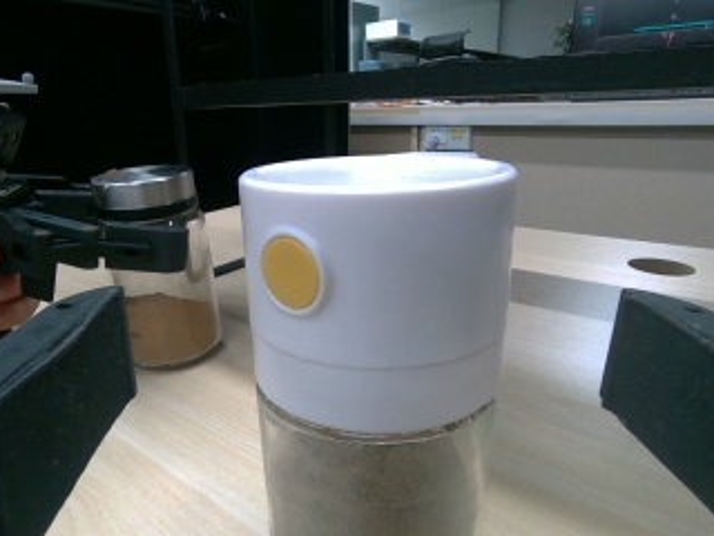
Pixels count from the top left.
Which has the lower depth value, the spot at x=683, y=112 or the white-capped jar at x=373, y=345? The white-capped jar at x=373, y=345.
